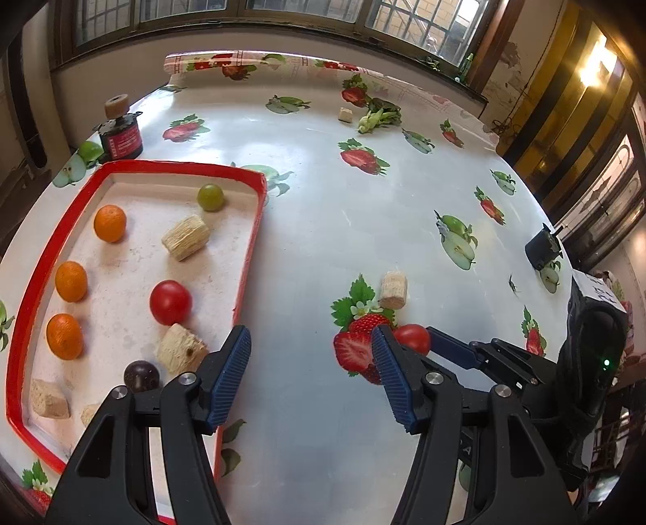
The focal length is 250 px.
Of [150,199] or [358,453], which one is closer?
[358,453]

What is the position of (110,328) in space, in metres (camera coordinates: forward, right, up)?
(0.146, -0.159, -0.050)

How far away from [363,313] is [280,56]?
465 millimetres

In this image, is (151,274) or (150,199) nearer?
(151,274)

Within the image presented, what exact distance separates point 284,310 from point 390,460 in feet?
0.491

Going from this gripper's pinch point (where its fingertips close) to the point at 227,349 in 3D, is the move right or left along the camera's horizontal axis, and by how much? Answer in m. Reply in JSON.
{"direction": "left", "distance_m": 0.034}

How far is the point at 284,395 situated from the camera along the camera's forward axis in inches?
6.17

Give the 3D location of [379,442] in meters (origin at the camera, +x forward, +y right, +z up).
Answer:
(0.147, 0.052, -0.134)

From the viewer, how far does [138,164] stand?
208 millimetres

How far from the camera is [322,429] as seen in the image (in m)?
0.148

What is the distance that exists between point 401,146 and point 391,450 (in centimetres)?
43.7

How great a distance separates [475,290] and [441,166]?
0.257 m

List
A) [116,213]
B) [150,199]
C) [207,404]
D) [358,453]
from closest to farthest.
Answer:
[207,404]
[358,453]
[116,213]
[150,199]

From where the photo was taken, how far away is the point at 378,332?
0.362 ft

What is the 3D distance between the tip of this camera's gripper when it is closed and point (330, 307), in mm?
72

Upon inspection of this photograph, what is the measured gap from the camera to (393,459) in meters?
0.141

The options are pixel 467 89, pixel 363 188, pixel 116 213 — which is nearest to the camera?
pixel 116 213

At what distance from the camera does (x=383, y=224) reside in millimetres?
264

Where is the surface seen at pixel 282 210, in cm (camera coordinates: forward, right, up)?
(24.5, -2.7, 5.5)

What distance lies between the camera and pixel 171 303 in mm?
147

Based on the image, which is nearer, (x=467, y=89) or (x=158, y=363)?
(x=158, y=363)

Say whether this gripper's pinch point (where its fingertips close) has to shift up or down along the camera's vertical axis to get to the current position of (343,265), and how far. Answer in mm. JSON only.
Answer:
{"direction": "up", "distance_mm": 35}

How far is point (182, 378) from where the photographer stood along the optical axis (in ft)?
0.243

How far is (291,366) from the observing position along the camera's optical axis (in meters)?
0.169

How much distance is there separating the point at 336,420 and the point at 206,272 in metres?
0.153

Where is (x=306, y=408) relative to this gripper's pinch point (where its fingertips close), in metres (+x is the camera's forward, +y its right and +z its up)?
(0.024, -0.002, -0.066)

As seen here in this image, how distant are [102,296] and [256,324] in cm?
14.0
